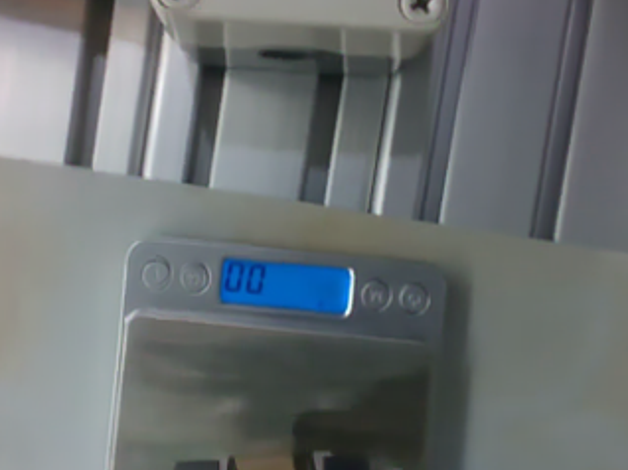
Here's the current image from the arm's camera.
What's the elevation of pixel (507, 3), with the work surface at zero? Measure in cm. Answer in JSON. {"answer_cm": 0.0}
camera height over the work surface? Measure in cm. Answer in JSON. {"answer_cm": 29.6}
